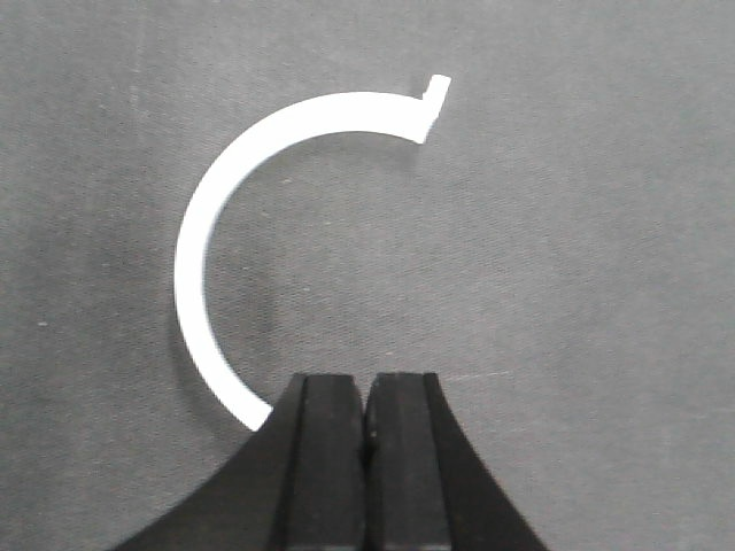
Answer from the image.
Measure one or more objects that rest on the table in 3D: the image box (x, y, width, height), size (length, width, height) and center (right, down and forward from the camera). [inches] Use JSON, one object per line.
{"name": "white curved plastic strip", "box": [175, 75, 275, 355], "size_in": [7.2, 3.0, 0.8], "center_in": [-1.4, -1.3, 10.2]}

